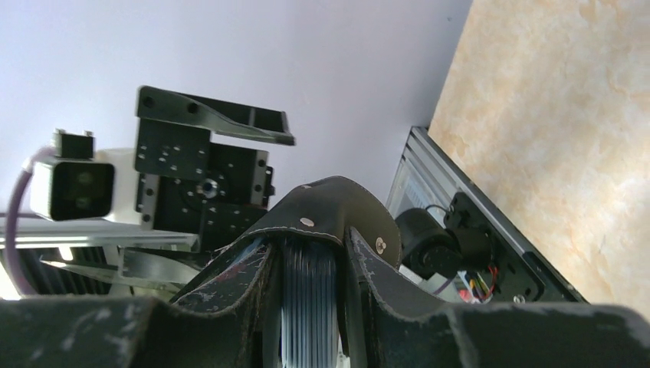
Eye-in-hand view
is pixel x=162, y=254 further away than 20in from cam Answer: no
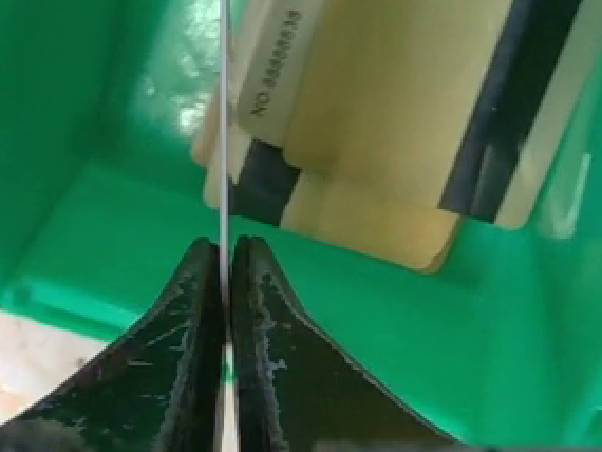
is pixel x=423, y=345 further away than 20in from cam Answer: no
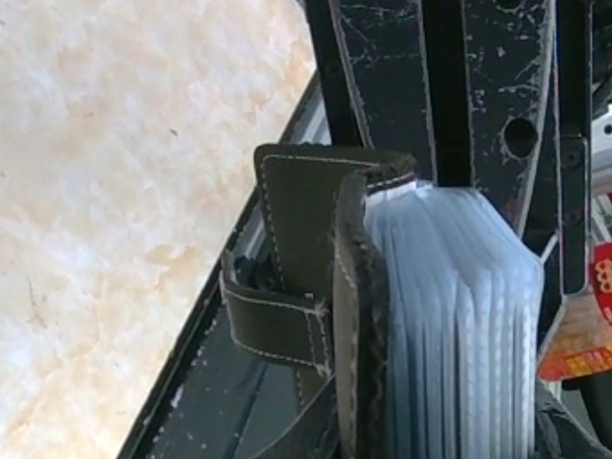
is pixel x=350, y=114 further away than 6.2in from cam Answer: yes
